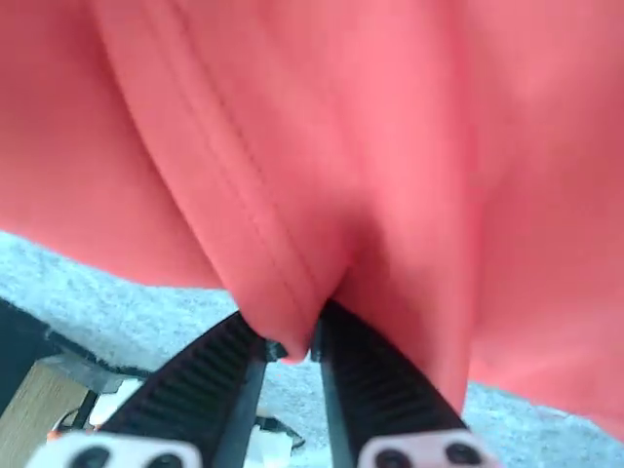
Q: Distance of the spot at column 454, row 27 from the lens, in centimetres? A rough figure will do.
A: 7
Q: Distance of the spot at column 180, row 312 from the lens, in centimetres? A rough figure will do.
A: 17
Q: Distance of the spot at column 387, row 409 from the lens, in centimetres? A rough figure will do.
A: 9
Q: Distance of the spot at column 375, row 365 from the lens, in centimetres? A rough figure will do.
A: 10
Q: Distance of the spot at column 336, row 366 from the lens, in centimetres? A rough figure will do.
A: 10
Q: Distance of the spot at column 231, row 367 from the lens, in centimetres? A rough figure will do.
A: 10
